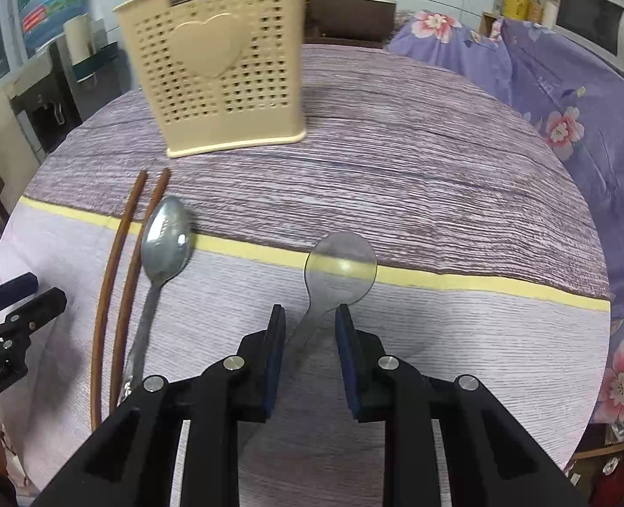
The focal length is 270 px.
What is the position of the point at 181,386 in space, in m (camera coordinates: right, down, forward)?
(-0.040, 0.042, 0.069)

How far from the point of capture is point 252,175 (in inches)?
7.66

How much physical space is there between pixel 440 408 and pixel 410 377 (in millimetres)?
14

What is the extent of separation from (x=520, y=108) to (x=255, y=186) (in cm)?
87.7

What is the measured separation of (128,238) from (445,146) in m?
0.283

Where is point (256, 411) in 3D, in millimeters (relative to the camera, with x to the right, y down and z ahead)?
(-15, 43, 63)

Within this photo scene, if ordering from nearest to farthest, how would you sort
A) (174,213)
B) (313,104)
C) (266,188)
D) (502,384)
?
(502,384) → (174,213) → (266,188) → (313,104)

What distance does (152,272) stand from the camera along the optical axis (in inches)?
5.61

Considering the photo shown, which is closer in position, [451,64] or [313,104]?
[313,104]

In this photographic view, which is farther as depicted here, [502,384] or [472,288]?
[472,288]

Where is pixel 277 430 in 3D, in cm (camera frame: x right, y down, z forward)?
(-1.5, 7.9, 10.0)

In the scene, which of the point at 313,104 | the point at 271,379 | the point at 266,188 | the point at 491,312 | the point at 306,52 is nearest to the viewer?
the point at 271,379

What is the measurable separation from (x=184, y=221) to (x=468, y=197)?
7.91 inches

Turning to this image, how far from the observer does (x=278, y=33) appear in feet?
0.445

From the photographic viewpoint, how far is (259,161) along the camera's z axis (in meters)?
0.204

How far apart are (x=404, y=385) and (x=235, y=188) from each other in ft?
0.554

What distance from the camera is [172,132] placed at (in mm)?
197

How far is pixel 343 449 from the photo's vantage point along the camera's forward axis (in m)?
0.094

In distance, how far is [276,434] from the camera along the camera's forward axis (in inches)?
3.88

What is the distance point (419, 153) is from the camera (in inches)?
8.21

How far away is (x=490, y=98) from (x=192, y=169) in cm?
43.3

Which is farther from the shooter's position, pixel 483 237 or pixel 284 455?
pixel 483 237

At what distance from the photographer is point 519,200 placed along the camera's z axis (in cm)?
17.2
